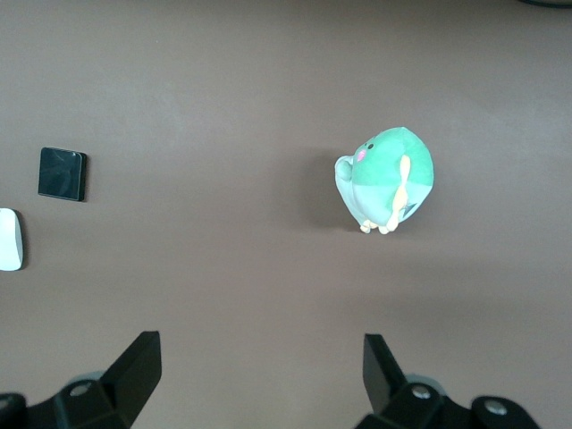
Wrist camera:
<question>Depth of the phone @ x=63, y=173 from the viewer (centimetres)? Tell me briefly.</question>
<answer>The camera is separated from the phone @ x=63, y=173 by 59.9 centimetres.</answer>
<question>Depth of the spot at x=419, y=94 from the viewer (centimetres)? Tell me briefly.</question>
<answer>The camera is separated from the spot at x=419, y=94 by 57.6 centimetres.</answer>
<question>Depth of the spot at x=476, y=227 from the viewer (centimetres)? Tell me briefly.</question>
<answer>The camera is separated from the spot at x=476, y=227 by 60.1 centimetres.</answer>
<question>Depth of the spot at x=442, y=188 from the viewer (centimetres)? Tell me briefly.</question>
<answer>The camera is separated from the spot at x=442, y=188 by 59.5 centimetres.</answer>
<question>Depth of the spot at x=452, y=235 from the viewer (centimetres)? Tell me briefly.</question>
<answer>The camera is separated from the spot at x=452, y=235 by 60.4 centimetres.</answer>
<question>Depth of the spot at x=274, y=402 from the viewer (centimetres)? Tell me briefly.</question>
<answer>The camera is separated from the spot at x=274, y=402 by 65.2 centimetres.</answer>
